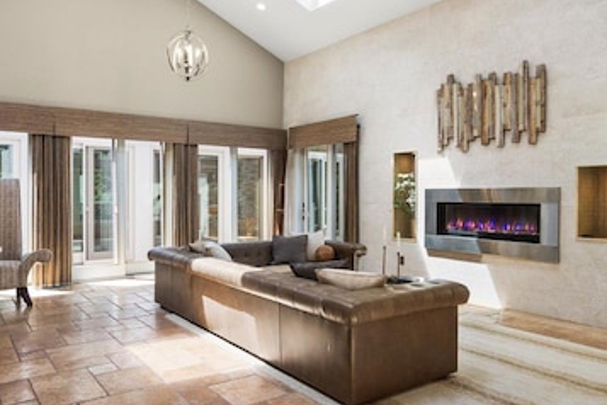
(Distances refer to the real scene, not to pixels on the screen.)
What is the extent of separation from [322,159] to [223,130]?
1783mm

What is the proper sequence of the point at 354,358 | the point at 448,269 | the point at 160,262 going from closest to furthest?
the point at 354,358, the point at 160,262, the point at 448,269

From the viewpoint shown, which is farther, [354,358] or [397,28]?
[397,28]

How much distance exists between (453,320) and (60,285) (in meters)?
5.29

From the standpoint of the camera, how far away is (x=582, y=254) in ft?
17.1

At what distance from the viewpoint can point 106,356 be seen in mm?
3672

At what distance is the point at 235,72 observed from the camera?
323 inches

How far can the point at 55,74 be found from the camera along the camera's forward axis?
21.0 ft

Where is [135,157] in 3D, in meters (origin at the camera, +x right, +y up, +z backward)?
(-2.85, 0.76, -7.97)

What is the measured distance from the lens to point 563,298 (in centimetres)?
531

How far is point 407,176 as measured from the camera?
6.94 m

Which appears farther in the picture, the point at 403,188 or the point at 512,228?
the point at 403,188

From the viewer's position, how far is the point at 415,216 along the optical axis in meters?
6.71

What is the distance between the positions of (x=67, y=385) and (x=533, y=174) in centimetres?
487

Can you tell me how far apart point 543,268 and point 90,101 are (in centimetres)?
605

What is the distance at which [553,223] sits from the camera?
5.36 m

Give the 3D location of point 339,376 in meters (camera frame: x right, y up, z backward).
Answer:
(0.20, -1.04, -3.00)

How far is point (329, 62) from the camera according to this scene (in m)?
7.91

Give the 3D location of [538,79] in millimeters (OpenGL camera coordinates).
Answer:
(2388, 1281, -5412)

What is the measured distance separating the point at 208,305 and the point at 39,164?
3.62 metres

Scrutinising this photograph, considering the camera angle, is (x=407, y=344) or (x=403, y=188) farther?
(x=403, y=188)

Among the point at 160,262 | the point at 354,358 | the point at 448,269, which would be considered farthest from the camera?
the point at 448,269

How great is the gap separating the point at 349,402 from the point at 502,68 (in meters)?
4.30
